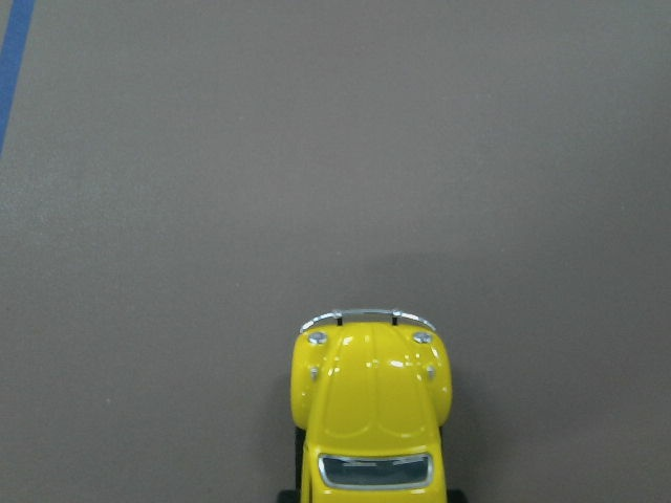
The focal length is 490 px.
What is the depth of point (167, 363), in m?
0.18
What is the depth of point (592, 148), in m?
0.22
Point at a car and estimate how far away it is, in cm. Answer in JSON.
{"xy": [371, 376], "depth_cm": 13.2}
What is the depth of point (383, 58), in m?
0.23
